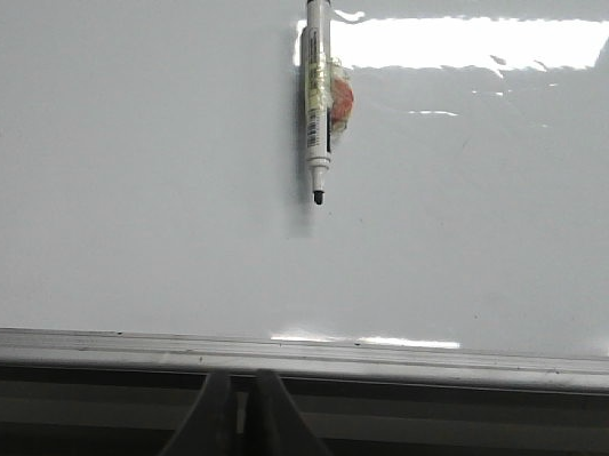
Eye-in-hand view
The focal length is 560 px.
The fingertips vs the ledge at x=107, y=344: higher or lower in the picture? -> Lower.
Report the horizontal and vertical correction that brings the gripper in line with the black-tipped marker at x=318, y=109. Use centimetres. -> 4.7 cm right / 3.4 cm up.
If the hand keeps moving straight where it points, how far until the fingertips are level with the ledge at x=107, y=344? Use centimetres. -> About 18.4 cm.
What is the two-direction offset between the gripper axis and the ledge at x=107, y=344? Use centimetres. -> 7.4 cm left / 8.9 cm down.
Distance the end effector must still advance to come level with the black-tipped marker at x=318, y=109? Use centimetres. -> About 24.2 cm.
